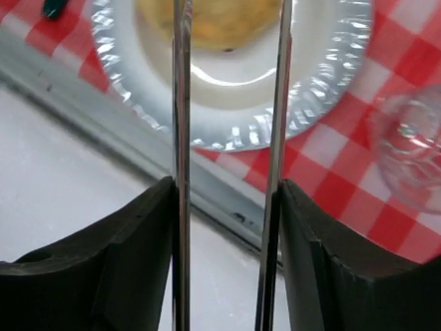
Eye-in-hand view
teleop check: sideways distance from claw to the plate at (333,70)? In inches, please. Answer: Right: 2.9 in.
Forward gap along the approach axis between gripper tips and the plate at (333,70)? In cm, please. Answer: 14.4 cm.
